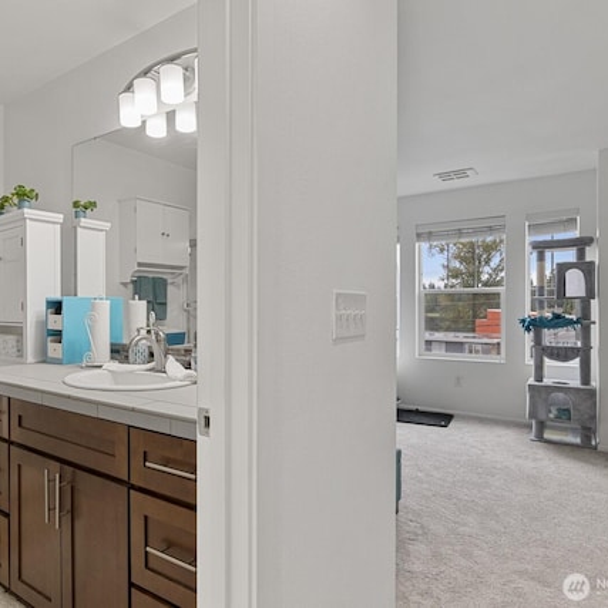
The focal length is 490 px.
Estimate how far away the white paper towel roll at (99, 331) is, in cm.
241.8
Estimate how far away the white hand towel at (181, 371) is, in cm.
195.4
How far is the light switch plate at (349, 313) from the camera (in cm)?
122.8
